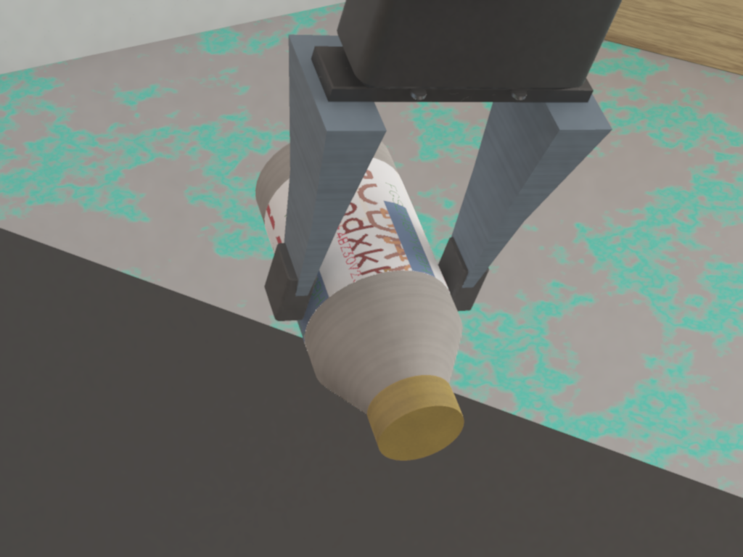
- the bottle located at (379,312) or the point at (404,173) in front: The bottle located at (379,312).
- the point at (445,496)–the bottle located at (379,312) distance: 0.30 m.
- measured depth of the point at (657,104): 2.24 m.
